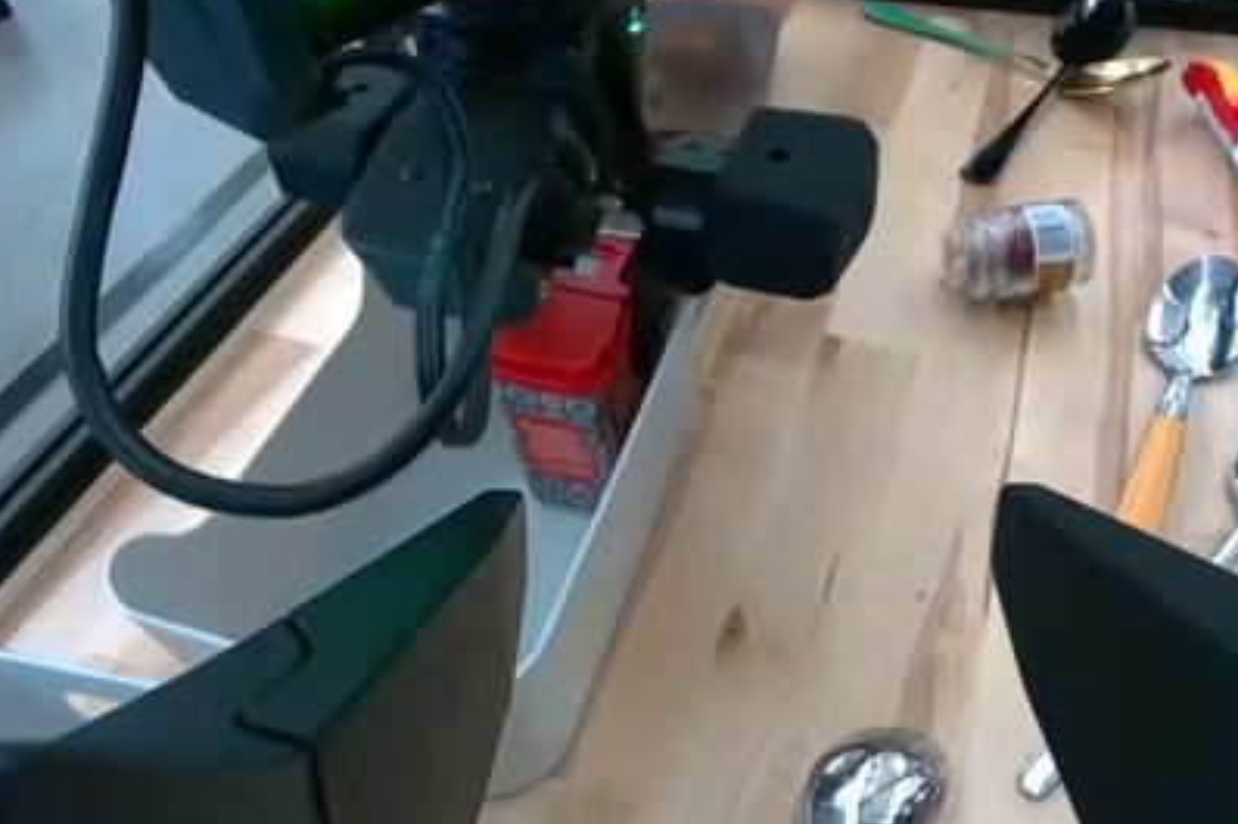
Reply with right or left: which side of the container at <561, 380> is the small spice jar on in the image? right
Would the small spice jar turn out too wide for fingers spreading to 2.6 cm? yes
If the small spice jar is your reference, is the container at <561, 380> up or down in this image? down
